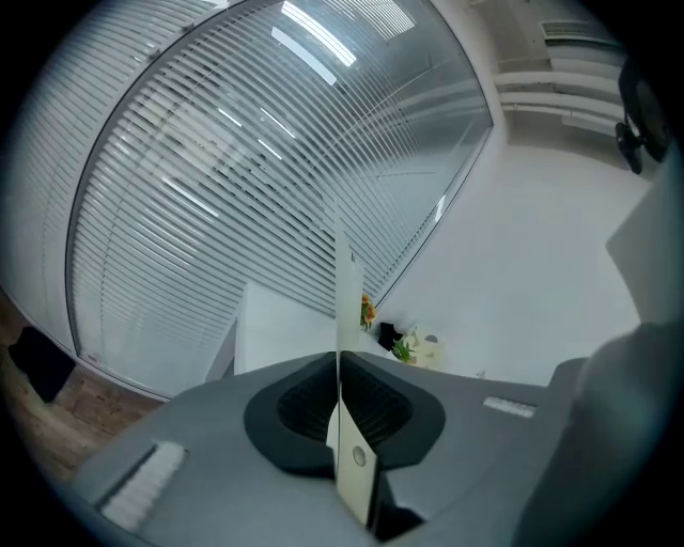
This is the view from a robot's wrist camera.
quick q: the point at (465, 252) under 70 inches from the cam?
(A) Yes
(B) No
A

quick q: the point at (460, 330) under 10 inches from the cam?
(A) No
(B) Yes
A

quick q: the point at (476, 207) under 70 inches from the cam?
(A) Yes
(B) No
A

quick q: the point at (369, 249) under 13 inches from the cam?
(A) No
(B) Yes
A

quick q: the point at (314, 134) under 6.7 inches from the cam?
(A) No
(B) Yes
A

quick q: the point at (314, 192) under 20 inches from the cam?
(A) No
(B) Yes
B

